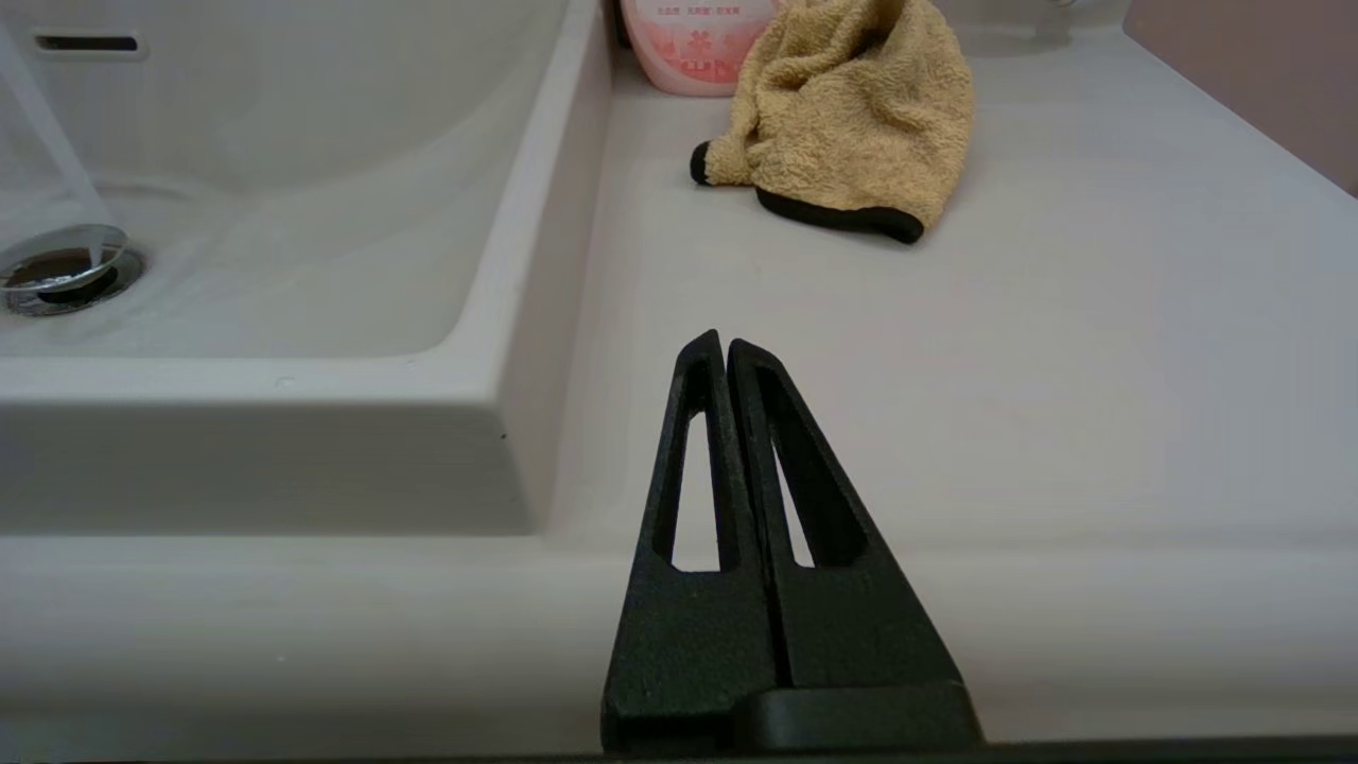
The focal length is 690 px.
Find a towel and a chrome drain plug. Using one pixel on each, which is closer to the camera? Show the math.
Towel: at (846, 139), depth: about 31.9 cm
Chrome drain plug: at (72, 266), depth: about 37.6 cm
Depths: 31.9 < 37.6
Closer to the camera: towel
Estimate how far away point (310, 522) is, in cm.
19.3
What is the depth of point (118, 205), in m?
0.44
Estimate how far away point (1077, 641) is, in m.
0.18
